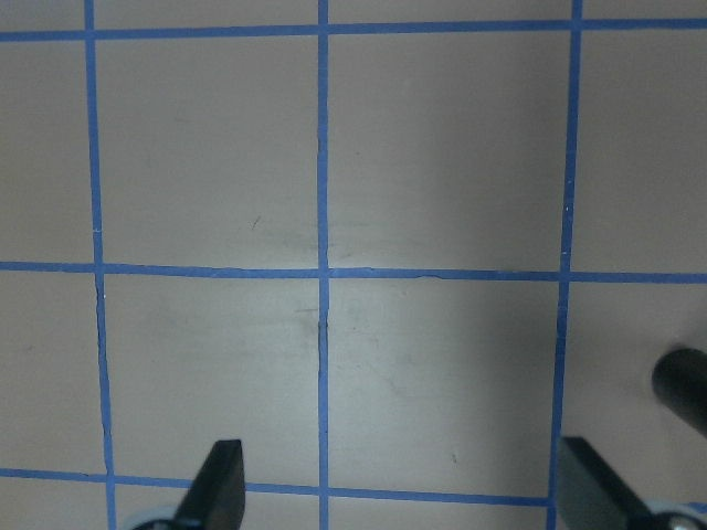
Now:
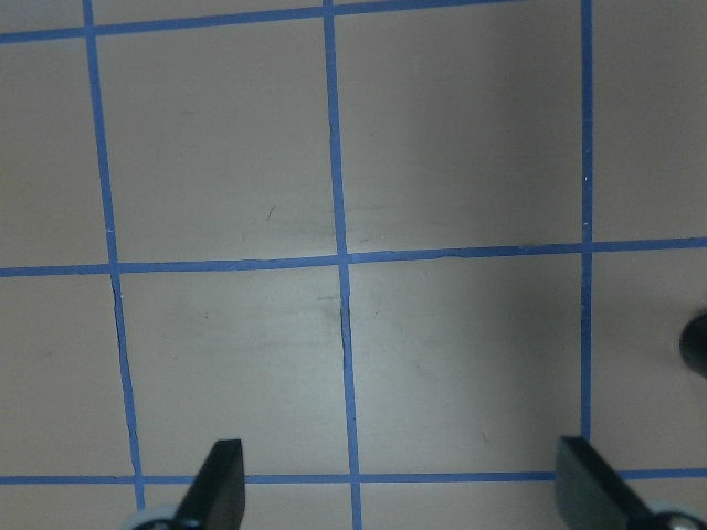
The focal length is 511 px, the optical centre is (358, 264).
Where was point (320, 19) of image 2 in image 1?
[315, 37]
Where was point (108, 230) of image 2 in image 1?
[95, 230]
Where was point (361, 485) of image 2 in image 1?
[330, 498]
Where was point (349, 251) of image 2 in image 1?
[330, 265]
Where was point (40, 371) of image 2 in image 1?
[20, 365]
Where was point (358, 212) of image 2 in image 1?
[341, 228]
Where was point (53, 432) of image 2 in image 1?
[29, 426]
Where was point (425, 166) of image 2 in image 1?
[410, 186]
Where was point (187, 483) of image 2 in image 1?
[159, 485]
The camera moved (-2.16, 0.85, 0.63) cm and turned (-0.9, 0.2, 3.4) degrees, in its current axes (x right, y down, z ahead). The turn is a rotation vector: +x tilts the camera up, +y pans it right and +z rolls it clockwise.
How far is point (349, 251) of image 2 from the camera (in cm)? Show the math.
Same point in image 1: (330, 265)
Lens distortion: small
Corrected for the turn = (330, 265) rotated by (0.9, -0.2, -3.4) degrees = (328, 259)
Disparity in x = 328 - 349 = -21 px
Pixels from centre = 328 - 358 = -30 px
Depth = (focal length * move right - pixels from centre * move ahead) / disparity = (511 * (-2.16) - (-30) * 0.63) / (-21) = (-1103.76 - (-18.9)) / (-21) = -1084.86 / (-21) = 51.7 cm
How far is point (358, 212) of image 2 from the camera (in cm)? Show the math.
Same point in image 1: (341, 228)
Lens distortion: small
Corrected for the turn = (341, 228) rotated by (0.9, -0.2, -3.4) degrees = (337, 221)
Disparity in x = 337 - 358 = -21 px
Pixels from centre = 337 - 358 = -21 px
Depth = (focal length * move right - pixels from centre * move ahead) / disparity = (511 * (-2.16) - (-21) * 0.63) / (-21) = (-1103.76 - (-13.23)) / (-21) = -1090.53 / (-21) = 51.9 cm
